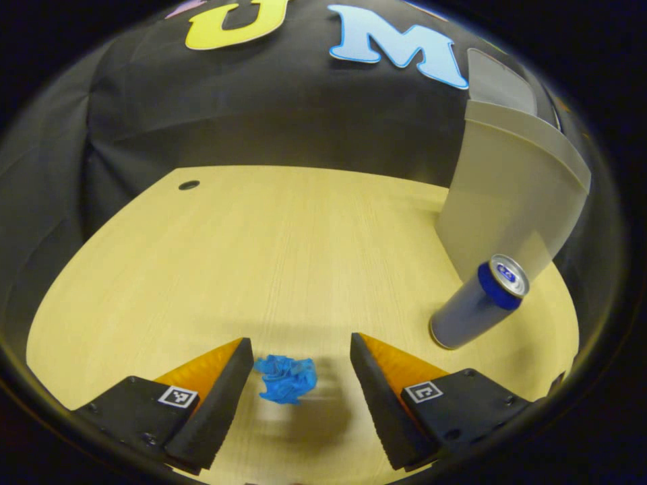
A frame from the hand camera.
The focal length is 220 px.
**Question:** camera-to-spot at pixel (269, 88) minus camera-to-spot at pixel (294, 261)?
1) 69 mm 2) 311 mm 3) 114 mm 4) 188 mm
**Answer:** 3

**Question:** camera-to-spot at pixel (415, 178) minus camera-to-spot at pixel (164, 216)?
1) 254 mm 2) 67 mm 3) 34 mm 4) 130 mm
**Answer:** 1

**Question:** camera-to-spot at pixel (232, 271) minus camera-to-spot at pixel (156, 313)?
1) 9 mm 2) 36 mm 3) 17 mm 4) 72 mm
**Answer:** 4

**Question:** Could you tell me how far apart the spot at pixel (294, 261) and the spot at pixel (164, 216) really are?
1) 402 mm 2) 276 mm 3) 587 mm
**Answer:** 2

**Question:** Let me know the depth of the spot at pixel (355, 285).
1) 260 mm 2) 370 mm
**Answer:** 1

